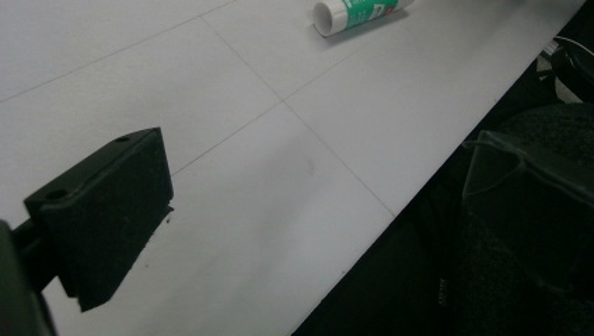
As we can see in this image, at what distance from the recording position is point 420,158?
216 millimetres

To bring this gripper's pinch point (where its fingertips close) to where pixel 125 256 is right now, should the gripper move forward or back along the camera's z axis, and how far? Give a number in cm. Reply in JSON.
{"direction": "back", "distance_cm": 3.6}

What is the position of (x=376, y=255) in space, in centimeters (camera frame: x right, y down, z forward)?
(5.1, 5.6, 19.6)

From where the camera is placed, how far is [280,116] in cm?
20.5

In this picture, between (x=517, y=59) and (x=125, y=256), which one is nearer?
(x=125, y=256)

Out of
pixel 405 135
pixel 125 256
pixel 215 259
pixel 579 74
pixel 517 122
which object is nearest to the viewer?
pixel 125 256

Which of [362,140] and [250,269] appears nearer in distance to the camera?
[250,269]

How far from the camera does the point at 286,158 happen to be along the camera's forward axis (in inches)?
7.62

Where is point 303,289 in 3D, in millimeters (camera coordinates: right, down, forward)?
(3, 66, 165)

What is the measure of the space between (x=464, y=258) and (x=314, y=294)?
11.5cm

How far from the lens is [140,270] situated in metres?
0.152

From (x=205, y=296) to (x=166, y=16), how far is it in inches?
7.57

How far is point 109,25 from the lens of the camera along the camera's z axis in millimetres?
205

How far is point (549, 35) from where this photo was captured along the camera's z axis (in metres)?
0.312

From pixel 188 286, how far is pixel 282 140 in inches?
3.96

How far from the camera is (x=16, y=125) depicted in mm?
167

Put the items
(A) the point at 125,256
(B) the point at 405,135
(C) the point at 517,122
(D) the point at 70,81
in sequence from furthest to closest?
(C) the point at 517,122 → (B) the point at 405,135 → (D) the point at 70,81 → (A) the point at 125,256

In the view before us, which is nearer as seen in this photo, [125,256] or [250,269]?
[125,256]

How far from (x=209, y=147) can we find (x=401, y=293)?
0.152 m

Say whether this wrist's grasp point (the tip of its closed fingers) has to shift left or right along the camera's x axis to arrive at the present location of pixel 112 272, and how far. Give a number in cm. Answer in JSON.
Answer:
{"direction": "left", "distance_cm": 4.6}

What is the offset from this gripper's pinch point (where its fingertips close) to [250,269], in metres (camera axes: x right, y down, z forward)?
(-0.030, 0.059, 0.055)

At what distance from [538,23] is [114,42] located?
399 mm

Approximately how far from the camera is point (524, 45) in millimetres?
297

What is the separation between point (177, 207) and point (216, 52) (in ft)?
0.376

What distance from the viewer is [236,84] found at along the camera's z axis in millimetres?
208

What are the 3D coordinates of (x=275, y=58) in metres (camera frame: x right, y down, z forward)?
(-0.016, -0.081, 0.224)

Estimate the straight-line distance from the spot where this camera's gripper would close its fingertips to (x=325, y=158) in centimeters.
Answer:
9.3
